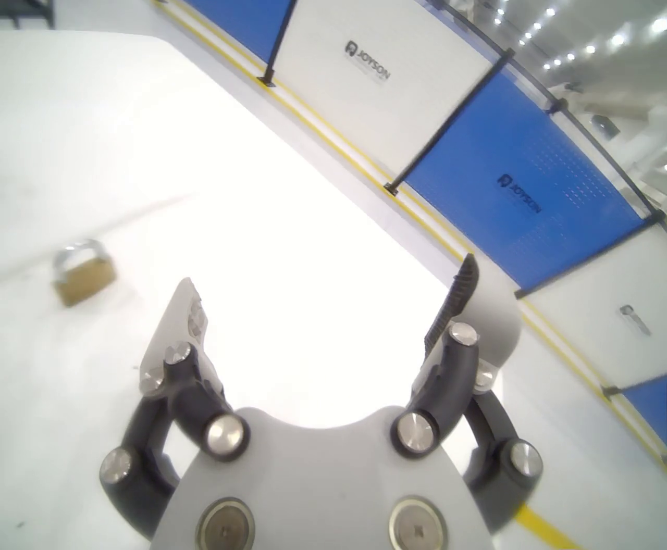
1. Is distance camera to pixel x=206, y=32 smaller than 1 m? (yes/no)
no
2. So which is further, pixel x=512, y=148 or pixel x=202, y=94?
pixel x=512, y=148
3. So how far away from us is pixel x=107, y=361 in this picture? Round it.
approximately 0.2 m
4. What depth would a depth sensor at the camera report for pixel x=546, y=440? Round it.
approximately 1.4 m
